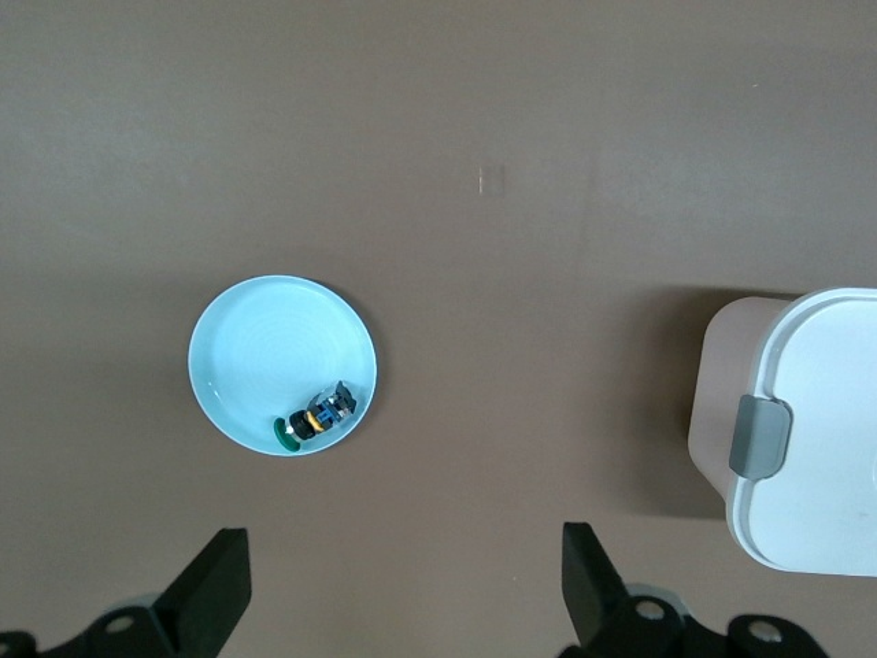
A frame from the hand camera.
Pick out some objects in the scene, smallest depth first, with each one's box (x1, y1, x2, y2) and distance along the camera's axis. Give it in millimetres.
white plastic container: [689, 289, 877, 576], 394 mm
small toy figure: [274, 381, 356, 452], 515 mm
light blue plate: [189, 276, 377, 456], 537 mm

